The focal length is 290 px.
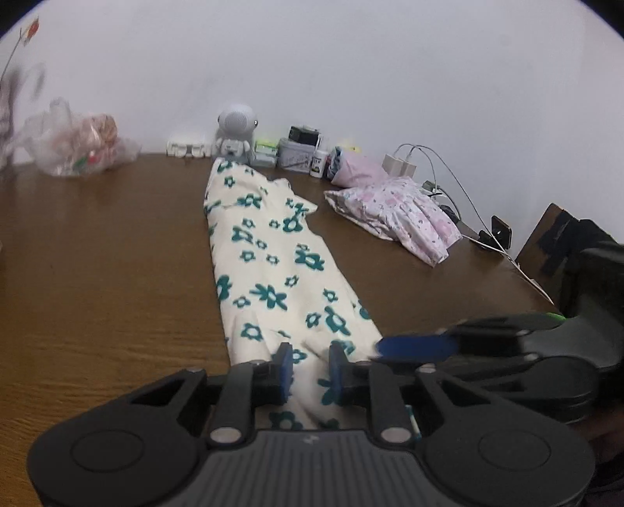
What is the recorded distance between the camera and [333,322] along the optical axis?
0.702 ft

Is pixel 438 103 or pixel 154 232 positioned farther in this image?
pixel 438 103

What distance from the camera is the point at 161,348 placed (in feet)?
0.586

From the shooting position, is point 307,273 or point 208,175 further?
point 208,175

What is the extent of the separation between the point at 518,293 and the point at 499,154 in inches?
26.31

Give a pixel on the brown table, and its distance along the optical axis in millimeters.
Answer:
(98, 253), 233 millimeters

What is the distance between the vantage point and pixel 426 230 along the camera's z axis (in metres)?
0.412

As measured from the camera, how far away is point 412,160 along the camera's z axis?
0.732m

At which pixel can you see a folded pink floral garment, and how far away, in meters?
[406, 218], 0.402 meters

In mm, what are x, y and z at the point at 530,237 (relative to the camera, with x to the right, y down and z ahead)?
(759, -158, 796)

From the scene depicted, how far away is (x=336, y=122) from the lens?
2.055 ft

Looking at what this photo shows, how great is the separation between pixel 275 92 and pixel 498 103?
712mm

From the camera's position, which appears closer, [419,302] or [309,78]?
[419,302]

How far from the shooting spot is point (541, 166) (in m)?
0.866

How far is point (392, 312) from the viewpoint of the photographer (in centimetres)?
27.9

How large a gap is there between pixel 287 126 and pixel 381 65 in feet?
0.947

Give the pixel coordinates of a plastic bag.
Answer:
(78, 144)

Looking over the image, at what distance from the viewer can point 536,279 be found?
0.754 meters

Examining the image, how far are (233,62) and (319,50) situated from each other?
195mm

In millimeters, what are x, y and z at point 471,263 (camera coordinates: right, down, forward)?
(275, -33, 450)
